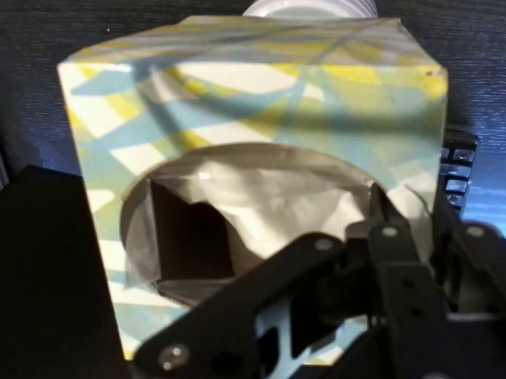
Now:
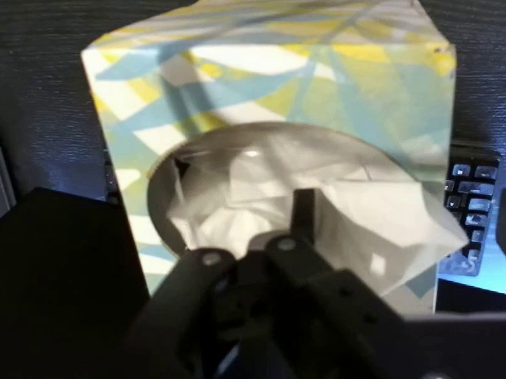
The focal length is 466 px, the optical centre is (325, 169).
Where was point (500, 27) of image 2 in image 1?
[482, 15]
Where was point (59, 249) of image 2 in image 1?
[53, 226]
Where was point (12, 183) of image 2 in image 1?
[3, 157]
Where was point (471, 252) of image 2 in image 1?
hidden
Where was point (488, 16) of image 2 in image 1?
[470, 4]
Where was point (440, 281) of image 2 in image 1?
hidden
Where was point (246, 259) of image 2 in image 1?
on the gripper
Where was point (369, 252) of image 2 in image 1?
hidden
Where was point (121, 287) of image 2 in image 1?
hidden
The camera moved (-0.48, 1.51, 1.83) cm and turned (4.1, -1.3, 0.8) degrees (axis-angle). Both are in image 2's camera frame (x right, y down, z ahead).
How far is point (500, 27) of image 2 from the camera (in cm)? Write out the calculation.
In image 1: (482, 15)
Lens distortion: small
Corrected for the turn = (482, 15) rotated by (-4.1, 1.3, -0.8) degrees = (489, 48)
Shift in y = 48 - 27 = 21 px
Pixels from centre = 48 - 169 = -121 px
Depth = (focal length * move down - pixels from centre * move ahead) / shift = (466 * 1.51 - (-121) * 1.83) / 21 = (703.66 - (-221.43)) / 21 = 925.09 / 21 = 44.1 cm
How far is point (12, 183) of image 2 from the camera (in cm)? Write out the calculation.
In image 1: (3, 157)
Lens distortion: small
Corrected for the turn = (3, 157) rotated by (-4.1, 1.3, -0.8) degrees = (18, 195)
Shift in y = 195 - 183 = 12 px
Pixels from centre = 195 - 169 = 26 px
Depth = (focal length * move down - pixels from centre * move ahead) / shift = (466 * 1.51 - 26 * 1.83) / 12 = (703.66 - 47.58) / 12 = 656.08 / 12 = 54.7 cm
